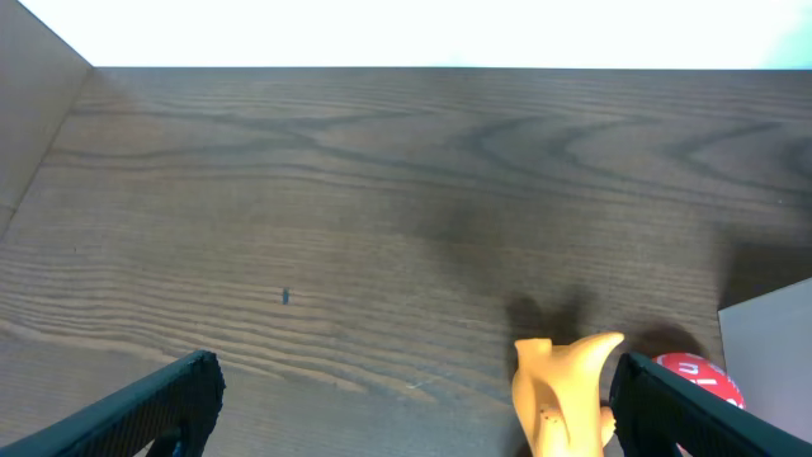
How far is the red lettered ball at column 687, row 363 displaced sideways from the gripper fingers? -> right 18.6 centimetres
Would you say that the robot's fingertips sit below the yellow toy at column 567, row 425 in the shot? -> no
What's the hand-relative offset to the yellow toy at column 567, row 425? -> right 10.0 centimetres, down 15.2 centimetres and forward 10.6 centimetres
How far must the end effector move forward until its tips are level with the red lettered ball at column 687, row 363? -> 13.5 centimetres
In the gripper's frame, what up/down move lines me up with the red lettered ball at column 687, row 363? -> down 12.8 centimetres
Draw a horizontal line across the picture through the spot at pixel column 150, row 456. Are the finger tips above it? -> yes
